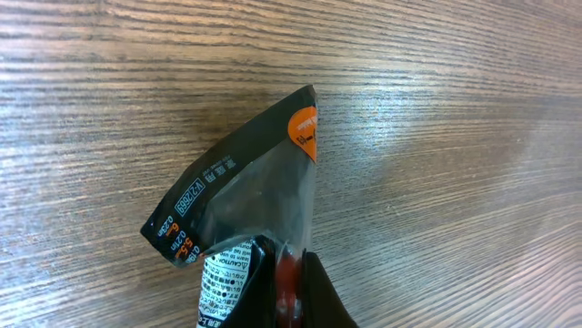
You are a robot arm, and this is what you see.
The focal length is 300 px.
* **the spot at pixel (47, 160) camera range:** 85mm
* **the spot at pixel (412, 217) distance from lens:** 167mm
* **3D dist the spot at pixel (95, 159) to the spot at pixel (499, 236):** 258mm
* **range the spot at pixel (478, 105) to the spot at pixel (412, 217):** 84mm
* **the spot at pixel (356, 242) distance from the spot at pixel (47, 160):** 129mm
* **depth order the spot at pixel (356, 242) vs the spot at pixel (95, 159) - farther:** the spot at pixel (356, 242)
